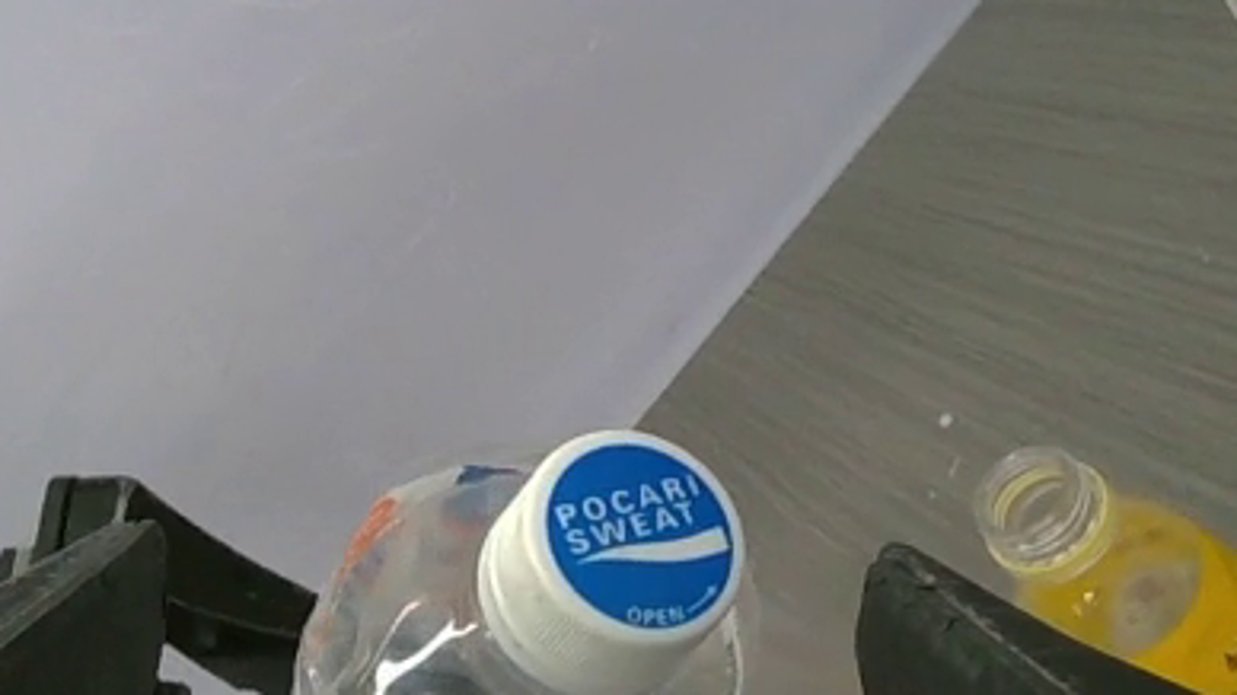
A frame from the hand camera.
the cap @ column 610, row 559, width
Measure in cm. 3.3 cm.
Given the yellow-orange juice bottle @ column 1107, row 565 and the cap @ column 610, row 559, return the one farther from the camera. The yellow-orange juice bottle.
